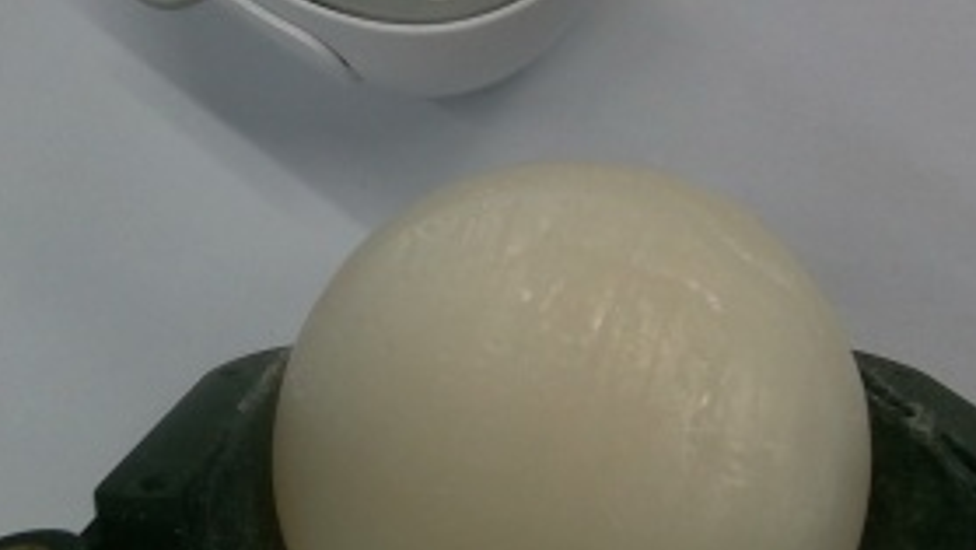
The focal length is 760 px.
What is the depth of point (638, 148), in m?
0.174
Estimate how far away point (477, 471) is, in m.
0.076
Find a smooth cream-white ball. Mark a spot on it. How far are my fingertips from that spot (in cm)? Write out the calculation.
Where the fingertips would meet: pixel (555, 401), depth ~ 11.2 cm
Smooth cream-white ball: pixel (571, 418), depth ~ 7.5 cm
Ahead = object depth - fingertip depth = 7.5 - 11.2 = -3.7 cm
Right of the fingertips ~ -0.1 cm
Down from the fingertips ~ 0.0 cm
Straight-line distance = sqrt(ahead**2 + right**2 + down**2) = sqrt((-3.7)**2 + (-0.1)**2 + 0.0**2) = 3.7 cm
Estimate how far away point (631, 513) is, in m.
0.074
